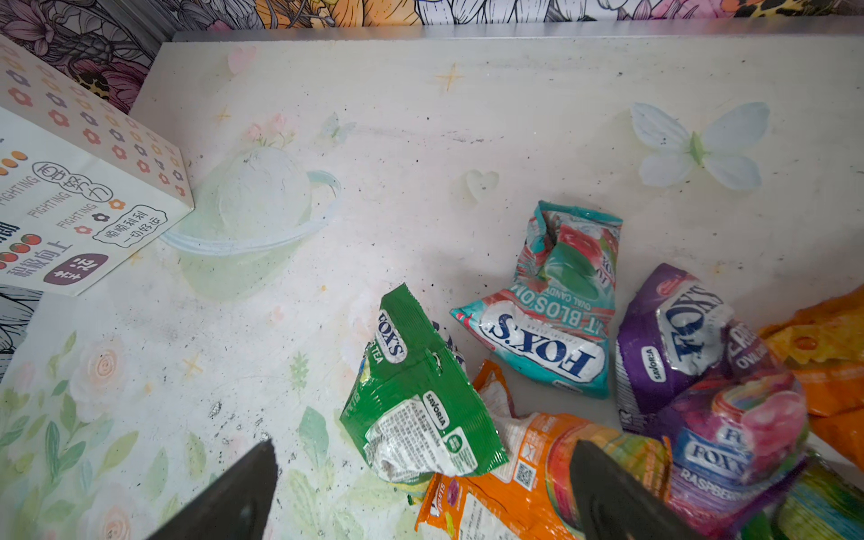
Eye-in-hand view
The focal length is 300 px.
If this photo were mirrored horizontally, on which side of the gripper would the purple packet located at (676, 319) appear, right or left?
left
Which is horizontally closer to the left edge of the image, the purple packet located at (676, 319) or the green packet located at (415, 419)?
the green packet
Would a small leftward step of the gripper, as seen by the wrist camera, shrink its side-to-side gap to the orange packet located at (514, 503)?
no
